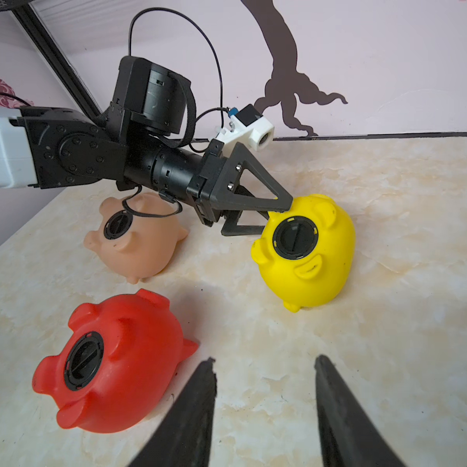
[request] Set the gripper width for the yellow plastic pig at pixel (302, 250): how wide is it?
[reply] 10.5 cm
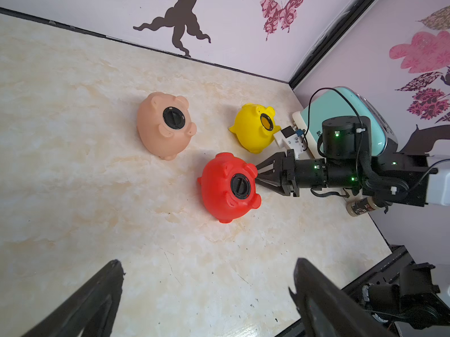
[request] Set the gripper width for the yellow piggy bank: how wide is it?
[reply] 10.9 cm
